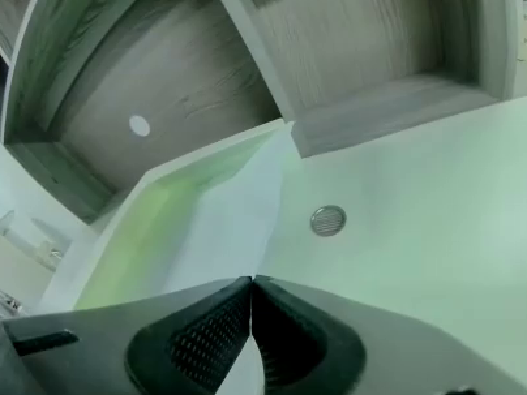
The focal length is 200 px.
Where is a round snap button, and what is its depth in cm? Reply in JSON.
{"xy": [329, 219], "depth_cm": 14.9}
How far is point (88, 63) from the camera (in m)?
0.27
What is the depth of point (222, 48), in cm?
25.7
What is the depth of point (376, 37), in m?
0.21
